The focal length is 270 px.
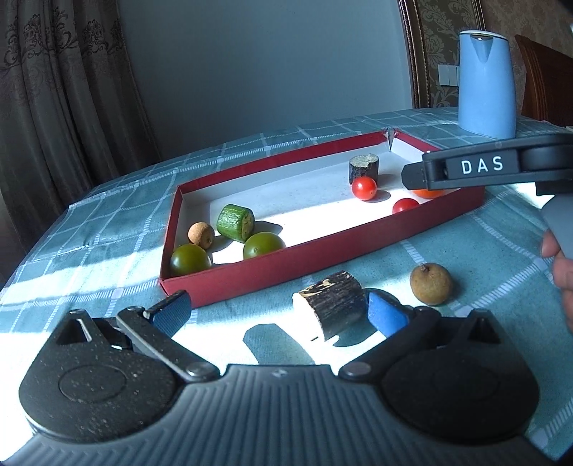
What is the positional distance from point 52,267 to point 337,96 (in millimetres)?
1114

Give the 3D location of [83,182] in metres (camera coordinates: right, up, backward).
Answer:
(-0.689, 0.158, -0.742)

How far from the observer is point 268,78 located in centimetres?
100.8

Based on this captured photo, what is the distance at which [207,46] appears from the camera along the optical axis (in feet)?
3.080

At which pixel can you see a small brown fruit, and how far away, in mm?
(201, 235), 240 mm

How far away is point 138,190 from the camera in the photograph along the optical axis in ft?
1.489

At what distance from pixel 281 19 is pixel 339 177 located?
3.116ft

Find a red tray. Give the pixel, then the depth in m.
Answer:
(322,258), 0.194 m

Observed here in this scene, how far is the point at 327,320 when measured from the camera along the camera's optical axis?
12.5 cm

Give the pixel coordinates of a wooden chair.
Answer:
[544,79]

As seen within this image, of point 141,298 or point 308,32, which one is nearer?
point 141,298

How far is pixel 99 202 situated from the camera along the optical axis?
0.459 metres

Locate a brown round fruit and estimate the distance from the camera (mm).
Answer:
(431, 284), 144 mm

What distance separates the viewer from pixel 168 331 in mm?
109

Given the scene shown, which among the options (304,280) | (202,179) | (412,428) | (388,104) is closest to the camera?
(412,428)

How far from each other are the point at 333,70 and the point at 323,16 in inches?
9.75

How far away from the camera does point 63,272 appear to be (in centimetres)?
26.5

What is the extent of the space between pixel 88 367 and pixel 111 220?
0.382 metres

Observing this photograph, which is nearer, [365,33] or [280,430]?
[280,430]

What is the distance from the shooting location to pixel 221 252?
242mm

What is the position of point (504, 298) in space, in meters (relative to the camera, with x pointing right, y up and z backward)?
(0.152, -0.048, -0.127)
